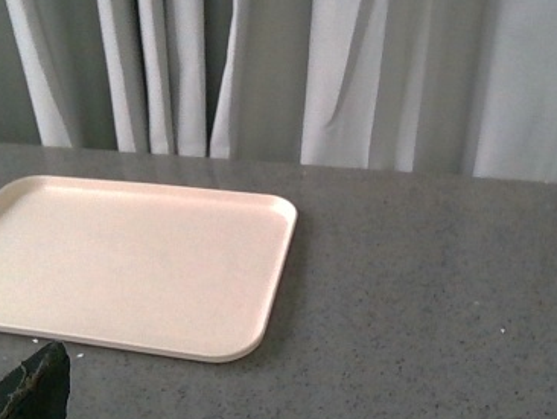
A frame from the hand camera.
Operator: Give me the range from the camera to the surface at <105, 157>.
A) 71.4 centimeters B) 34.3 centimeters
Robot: A) 71.4 centimeters
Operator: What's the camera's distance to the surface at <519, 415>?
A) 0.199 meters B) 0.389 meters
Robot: B) 0.389 meters
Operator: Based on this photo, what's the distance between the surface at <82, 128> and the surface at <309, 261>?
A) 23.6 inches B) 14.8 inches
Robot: B) 14.8 inches
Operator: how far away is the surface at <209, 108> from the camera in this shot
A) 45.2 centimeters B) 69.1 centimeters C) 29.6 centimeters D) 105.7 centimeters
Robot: B) 69.1 centimeters
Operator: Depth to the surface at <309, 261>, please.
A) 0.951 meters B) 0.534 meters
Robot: B) 0.534 meters
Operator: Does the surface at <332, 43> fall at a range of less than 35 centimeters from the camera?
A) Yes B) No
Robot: B) No
